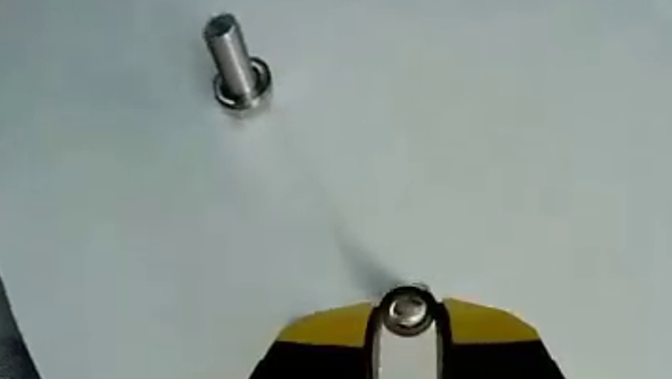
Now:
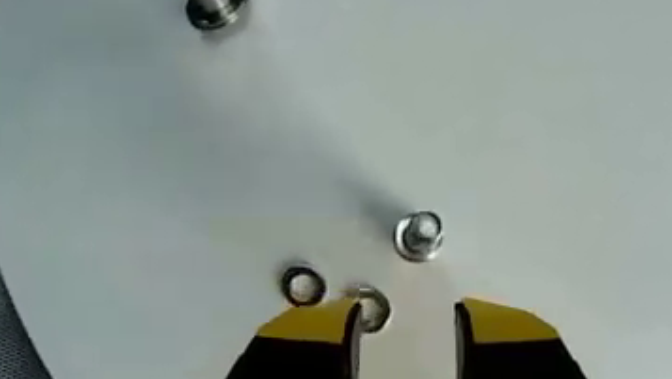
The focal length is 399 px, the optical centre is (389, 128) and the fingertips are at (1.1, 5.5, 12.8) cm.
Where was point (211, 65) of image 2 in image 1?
[233, 144]
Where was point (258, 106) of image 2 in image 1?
[275, 183]
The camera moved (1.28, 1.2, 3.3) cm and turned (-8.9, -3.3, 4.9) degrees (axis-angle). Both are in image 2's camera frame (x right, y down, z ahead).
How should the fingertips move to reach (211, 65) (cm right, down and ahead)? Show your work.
Match in image 1: (233, 144)
Lens distortion: too large to triangulate
Estimated depth ≈ 18.6 cm
Right of the camera ≈ -9.0 cm
Down from the camera ≈ -3.2 cm
From the fingertips = (right, down, depth) − fingertips = (-9.0, -3.2, 18.6) − (1.1, 5.5, 12.8) = (-10.1, -8.7, 5.8) cm
Between the fingers? no
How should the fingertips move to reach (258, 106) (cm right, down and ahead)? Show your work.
Match in image 1: (275, 183)
Lens distortion: small
With the camera's turn undone = (275, 183) rotated by (8.9, 3.3, -4.9) degrees = (303, 129)
Shift in x = 303 − 258 = 45 px
Pixels from centre = 303 − 389 = -86 px
Depth = (focal length × move right − pixels from centre × move ahead) ÷ shift = (399 × 1.28 − (-86) × 3.3) ÷ 45 = (510.72 − (-283.8)) ÷ 45 = 794.52 ÷ 45 = 17.7 cm
Right of the camera ≈ -6.0 cm
Down from the camera ≈ -1.0 cm
From the fingertips = (right, down, depth) − fingertips = (-6.0, -1.0, 17.7) − (1.1, 5.5, 12.8) = (-7.1, -6.5, 4.9) cm
Between the fingers? no
